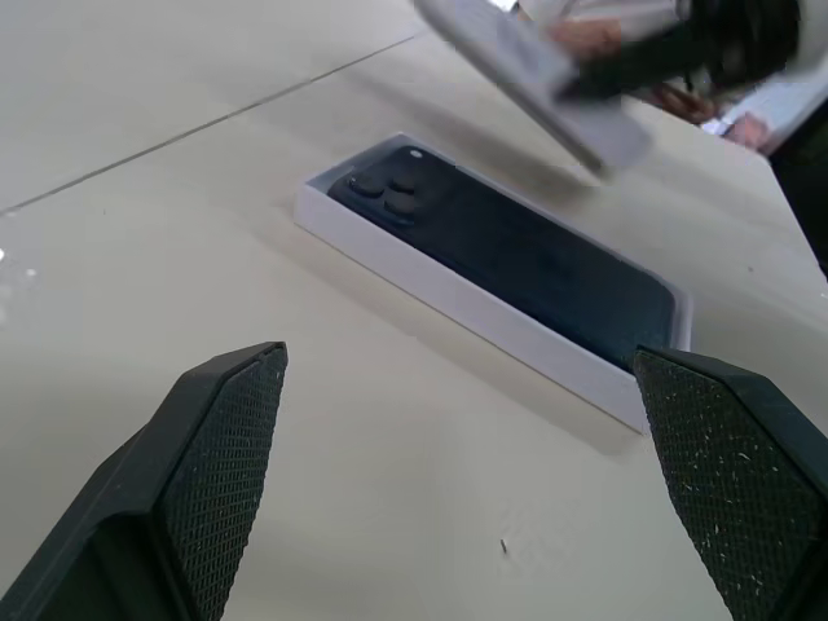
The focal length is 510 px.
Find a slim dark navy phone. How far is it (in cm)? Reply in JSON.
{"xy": [531, 261], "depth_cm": 21.6}
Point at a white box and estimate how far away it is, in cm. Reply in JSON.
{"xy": [585, 374], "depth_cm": 19.1}
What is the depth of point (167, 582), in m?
0.060
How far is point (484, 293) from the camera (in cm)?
19.2
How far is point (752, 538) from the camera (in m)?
0.067
